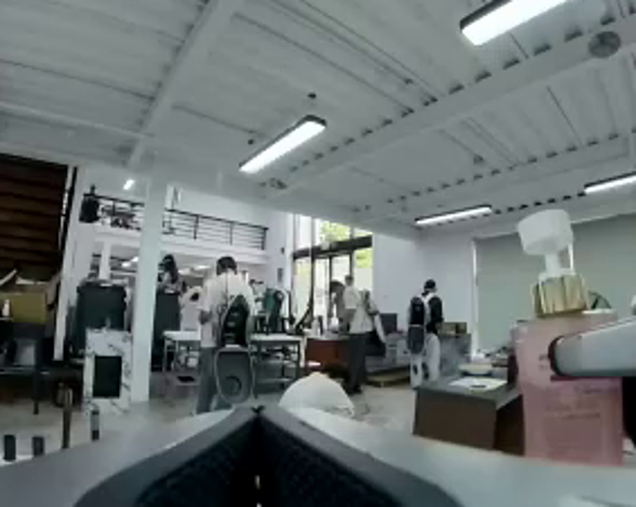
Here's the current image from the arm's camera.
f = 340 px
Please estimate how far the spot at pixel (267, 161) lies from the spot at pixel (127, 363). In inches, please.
95.0 inches.
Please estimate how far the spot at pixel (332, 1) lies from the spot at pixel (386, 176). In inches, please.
113.5 inches.
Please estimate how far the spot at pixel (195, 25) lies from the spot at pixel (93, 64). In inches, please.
37.1 inches.
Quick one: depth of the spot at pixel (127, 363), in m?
2.913 metres.
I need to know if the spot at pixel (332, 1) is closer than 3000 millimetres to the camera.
Yep.
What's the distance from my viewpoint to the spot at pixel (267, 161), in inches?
122.0 inches.
